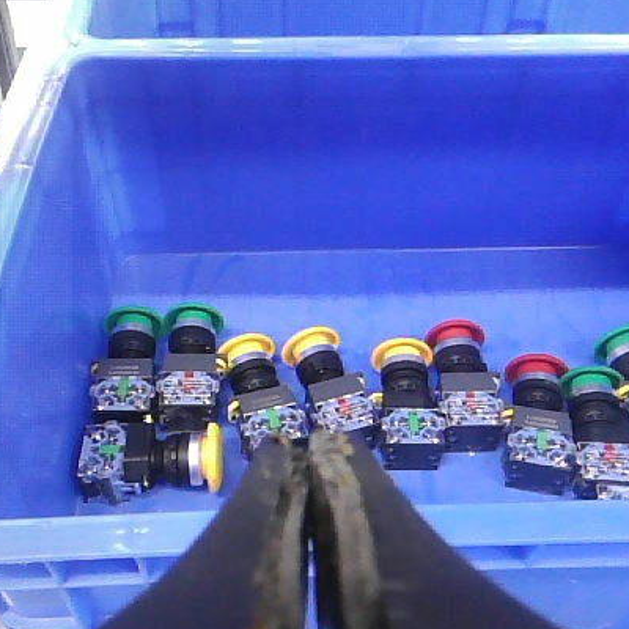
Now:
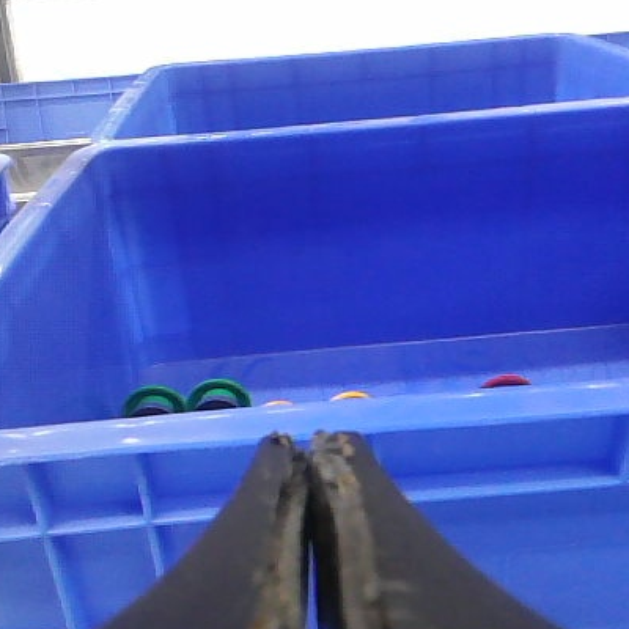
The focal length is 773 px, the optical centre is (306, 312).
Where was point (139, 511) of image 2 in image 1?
[136, 571]
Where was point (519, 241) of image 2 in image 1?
[494, 170]
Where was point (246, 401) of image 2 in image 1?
[219, 324]
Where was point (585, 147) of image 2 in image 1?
[574, 89]
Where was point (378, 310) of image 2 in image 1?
[349, 221]
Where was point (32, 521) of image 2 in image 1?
[50, 576]
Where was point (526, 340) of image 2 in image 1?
[485, 256]
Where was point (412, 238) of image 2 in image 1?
[390, 161]
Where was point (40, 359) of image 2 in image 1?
[33, 336]
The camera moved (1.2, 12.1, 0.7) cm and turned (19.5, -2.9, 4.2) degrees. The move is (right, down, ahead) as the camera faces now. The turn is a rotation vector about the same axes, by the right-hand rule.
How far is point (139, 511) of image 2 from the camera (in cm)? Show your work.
Same point in image 1: (136, 571)
Lens distortion: small
With the camera's turn undone = (136, 571) rotated by (-19.5, 2.9, -4.2) degrees = (181, 925)
Shift in y = 925 − 511 = 414 px
Pixels from centre = 925 − 312 = 613 px
Depth = (focal length × move down − pixels from centre × move ahead) ÷ shift = (773 × 12.1 − 613 × 0.7) ÷ 414 = (9353.3 − 429.1) ÷ 414 = 8924.2 ÷ 414 = 21.6 cm
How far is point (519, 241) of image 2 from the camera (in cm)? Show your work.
Same point in image 1: (494, 170)
Lens distortion: small
With the camera's turn undone = (494, 170) rotated by (-19.5, 2.9, -4.2) degrees = (534, 420)
Shift in y = 420 − 241 = 179 px
Pixels from centre = 420 − 312 = 108 px
Depth = (focal length × move down − pixels from centre × move ahead) ÷ shift = (773 × 12.1 − 108 × 0.7) ÷ 179 = (9353.3 − 75.6) ÷ 179 = 9277.7 ÷ 179 = 51.8 cm
